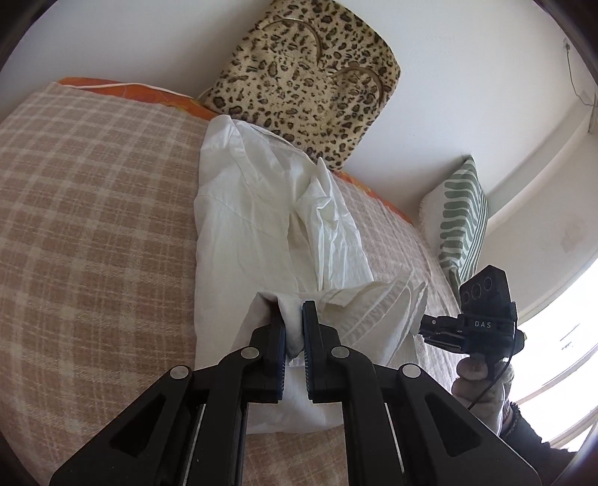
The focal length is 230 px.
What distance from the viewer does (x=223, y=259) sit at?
161mm

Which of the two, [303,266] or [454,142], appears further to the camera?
[454,142]

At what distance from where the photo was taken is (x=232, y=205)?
0.650ft

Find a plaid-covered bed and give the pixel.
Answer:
[93,224]

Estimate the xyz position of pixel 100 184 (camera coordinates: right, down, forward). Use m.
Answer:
(-0.175, -0.058, 0.149)

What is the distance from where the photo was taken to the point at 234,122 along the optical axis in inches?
12.27

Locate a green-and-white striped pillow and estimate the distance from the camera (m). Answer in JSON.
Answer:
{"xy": [464, 221], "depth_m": 0.711}

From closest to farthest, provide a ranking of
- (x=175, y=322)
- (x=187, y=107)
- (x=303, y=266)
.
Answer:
(x=175, y=322) < (x=303, y=266) < (x=187, y=107)

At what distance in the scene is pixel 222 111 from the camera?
0.353m

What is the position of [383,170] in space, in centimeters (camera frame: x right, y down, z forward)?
(29.1, -25.3, 68.8)

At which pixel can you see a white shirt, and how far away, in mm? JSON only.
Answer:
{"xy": [254, 209], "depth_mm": 214}

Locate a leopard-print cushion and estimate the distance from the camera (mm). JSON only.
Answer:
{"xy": [307, 82], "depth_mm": 368}

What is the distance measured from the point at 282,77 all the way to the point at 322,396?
46.2 cm

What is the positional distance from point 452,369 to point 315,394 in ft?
1.594

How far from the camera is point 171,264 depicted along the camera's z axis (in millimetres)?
161

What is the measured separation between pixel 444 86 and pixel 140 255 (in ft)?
2.595

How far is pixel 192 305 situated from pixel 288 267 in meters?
0.086

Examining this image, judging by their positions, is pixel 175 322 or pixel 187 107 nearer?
pixel 175 322

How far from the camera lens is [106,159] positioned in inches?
6.45

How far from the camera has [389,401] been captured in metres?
0.064

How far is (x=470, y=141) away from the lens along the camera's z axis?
63.1 cm
